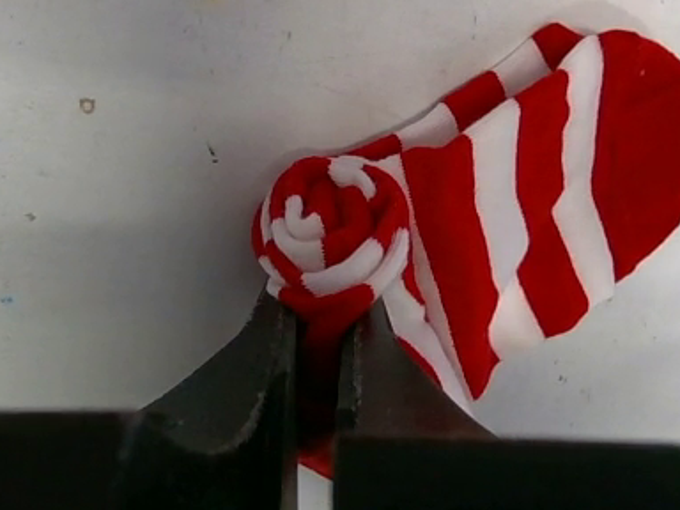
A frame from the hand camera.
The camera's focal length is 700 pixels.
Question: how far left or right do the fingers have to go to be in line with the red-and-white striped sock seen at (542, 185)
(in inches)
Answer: 2.0 inches right.

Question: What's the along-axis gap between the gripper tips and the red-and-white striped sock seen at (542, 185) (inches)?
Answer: About 1.3 inches.

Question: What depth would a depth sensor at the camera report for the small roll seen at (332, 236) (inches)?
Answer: About 5.0 inches.

